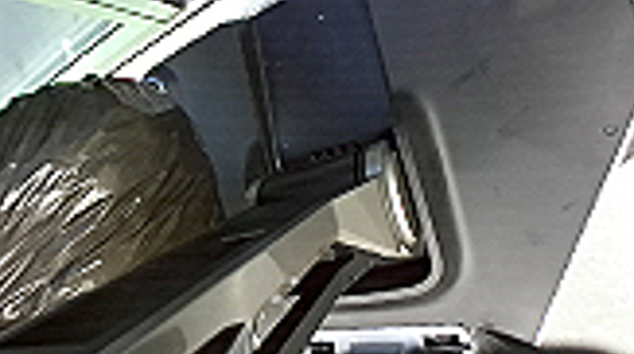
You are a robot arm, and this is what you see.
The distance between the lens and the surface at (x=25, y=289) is 237 mm.
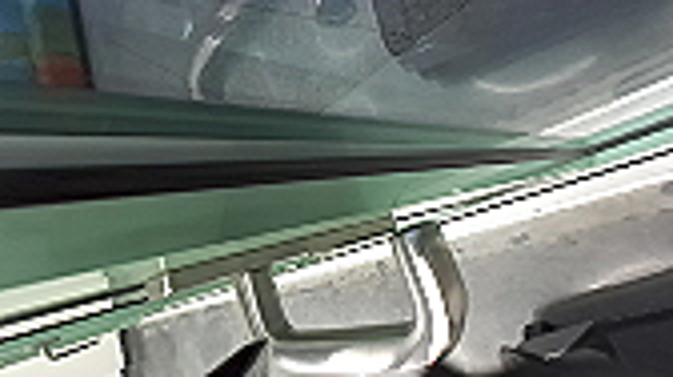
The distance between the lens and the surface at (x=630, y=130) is 605 mm.
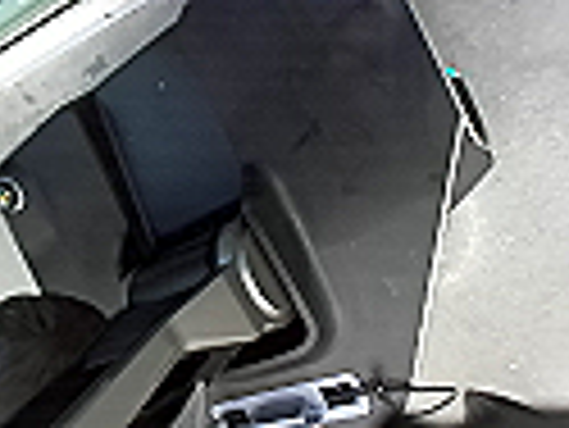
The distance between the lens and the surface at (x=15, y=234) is 619 mm.
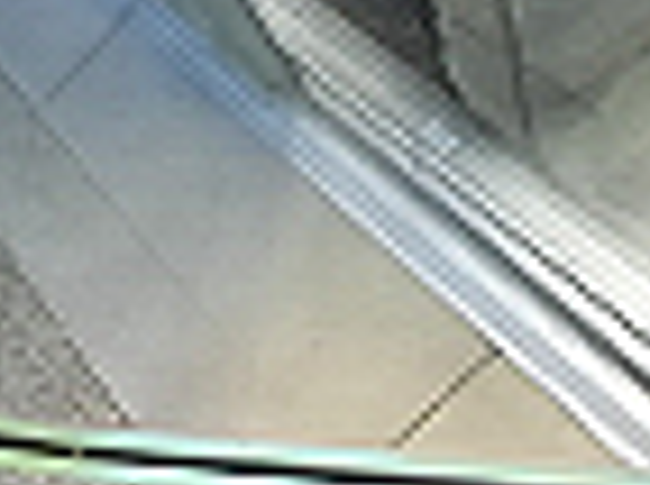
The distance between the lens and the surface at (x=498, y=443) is 1076 mm.
